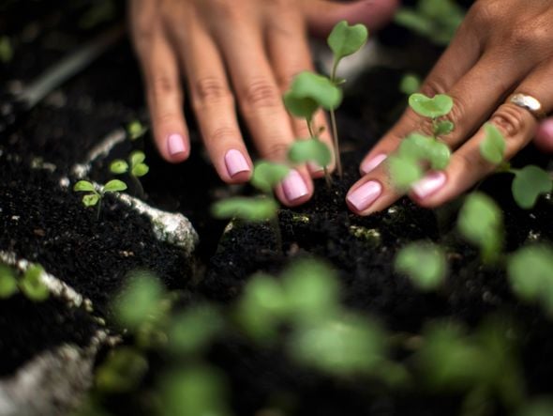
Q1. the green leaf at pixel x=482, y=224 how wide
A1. That'd be about 1.5 centimeters.

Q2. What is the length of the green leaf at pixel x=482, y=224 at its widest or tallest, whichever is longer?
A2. Maybe 2.3 centimeters.

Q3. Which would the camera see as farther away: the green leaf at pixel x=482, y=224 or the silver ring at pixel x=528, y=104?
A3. The silver ring is further away.

